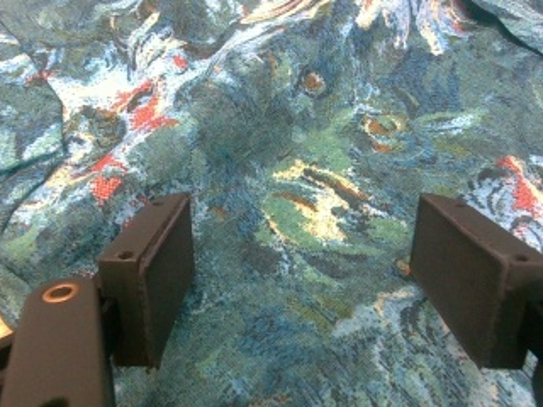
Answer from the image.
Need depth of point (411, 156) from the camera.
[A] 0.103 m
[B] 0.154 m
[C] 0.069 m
[A]
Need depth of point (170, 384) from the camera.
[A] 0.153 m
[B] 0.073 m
[B]
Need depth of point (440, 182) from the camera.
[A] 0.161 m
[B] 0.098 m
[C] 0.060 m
[B]
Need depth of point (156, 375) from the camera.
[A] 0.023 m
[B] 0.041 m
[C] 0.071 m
[C]
